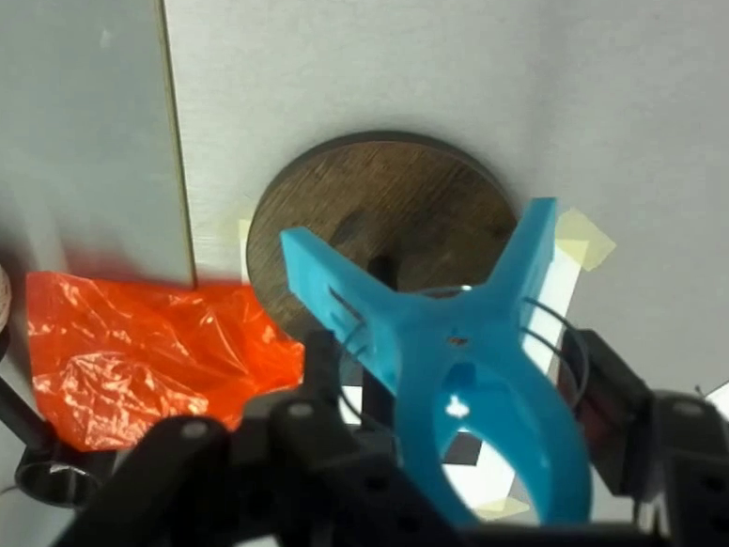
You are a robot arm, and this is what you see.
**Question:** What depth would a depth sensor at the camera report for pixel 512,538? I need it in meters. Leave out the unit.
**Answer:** 0.10

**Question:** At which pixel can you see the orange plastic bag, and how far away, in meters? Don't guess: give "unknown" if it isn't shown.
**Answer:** 154,355, 0.47 metres

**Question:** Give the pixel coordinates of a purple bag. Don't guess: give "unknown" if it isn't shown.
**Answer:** unknown

